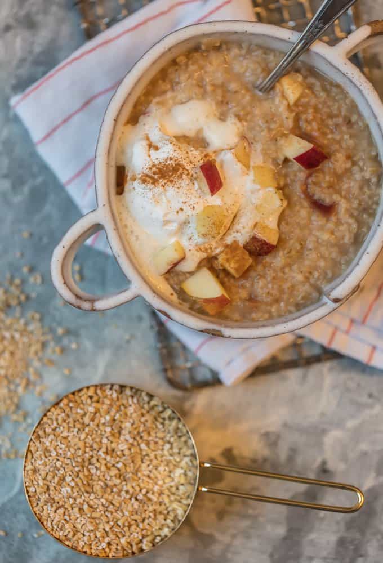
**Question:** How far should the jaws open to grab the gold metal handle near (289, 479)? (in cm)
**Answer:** About 1.3cm.

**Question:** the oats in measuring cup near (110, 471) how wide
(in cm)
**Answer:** About 8.3cm.

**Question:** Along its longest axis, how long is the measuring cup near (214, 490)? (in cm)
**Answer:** About 15.8cm.

